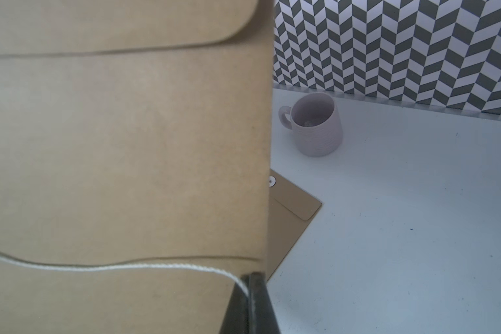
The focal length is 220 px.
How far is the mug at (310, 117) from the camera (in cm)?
44.4
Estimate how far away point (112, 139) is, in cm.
7.9
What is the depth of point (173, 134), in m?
0.076
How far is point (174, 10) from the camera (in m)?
0.061
